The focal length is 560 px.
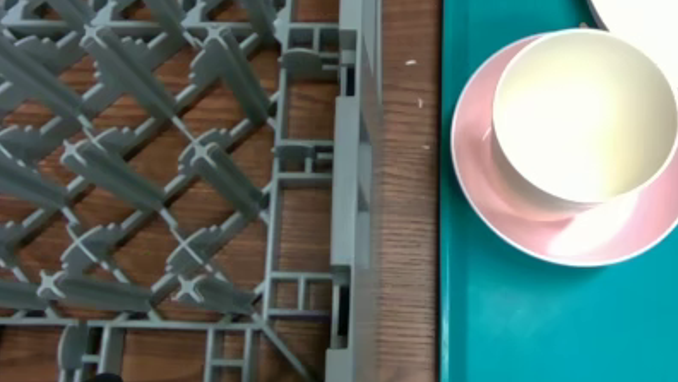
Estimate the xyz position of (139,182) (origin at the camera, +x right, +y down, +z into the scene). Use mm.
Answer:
(-95, -4, 279)

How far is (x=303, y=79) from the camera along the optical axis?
1.079ft

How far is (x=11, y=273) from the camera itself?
0.314 m

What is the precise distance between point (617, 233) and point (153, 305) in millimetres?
237

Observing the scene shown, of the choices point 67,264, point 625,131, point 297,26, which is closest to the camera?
point 625,131

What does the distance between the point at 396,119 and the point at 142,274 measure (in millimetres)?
163

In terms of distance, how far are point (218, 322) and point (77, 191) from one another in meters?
0.109

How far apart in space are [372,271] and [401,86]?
0.119 meters

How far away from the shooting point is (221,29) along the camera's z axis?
0.790 ft

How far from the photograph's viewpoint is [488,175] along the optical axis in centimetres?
25.6

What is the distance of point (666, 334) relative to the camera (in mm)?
271

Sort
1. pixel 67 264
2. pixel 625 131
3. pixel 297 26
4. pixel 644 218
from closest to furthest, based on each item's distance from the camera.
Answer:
pixel 625 131, pixel 644 218, pixel 67 264, pixel 297 26

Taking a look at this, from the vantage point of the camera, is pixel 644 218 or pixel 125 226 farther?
pixel 125 226

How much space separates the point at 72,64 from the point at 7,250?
11.6 cm

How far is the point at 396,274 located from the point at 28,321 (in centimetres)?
18.8

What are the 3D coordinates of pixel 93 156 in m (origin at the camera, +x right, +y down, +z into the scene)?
(-0.100, -0.014, 0.242)

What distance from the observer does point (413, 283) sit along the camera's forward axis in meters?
0.294

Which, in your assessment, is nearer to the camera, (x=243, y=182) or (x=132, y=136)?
(x=243, y=182)

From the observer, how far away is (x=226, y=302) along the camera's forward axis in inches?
9.62

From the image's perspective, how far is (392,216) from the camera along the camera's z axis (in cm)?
30.6

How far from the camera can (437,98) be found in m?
0.322

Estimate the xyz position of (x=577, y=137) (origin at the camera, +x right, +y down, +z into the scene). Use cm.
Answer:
(10.0, -2.2, 22.4)

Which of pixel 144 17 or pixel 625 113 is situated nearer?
pixel 625 113
